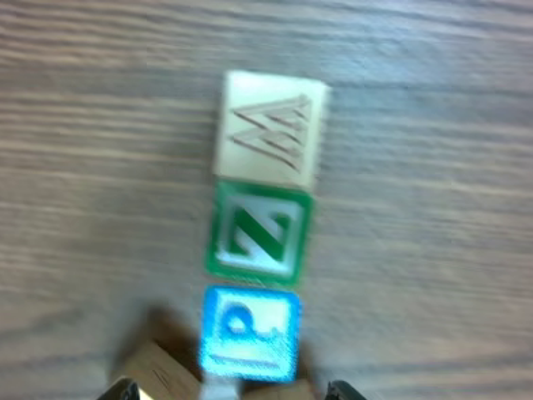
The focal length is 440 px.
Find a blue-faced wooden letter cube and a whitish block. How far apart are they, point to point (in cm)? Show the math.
Blue-faced wooden letter cube: pixel (250, 314), depth ≈ 13.9 cm
Whitish block: pixel (275, 104), depth ≈ 12.5 cm
Difference across the image ≈ 6.2 cm
Depth difference = 13.9 - 12.5 = 1.4 cm
Straight-line distance = sqrt(difference across the image^2 + depth difference^2) = sqrt(6.2^2 + 1.4^2) = 6.4 cm
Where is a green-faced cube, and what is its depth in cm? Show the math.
Location: (263, 212)
Opposite edges: (252, 282), (265, 186)
Span in pixels = sqrt((265 - 252)^2 + (282 - 186)^2) = 97 px
Physical span ≈ 3.0 cm
Distance = focal length * physical span / span in pixels = 440 * 3.0 / 97 = 13.6 cm
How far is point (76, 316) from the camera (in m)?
0.178
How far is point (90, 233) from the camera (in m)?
0.170
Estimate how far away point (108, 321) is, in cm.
17.7
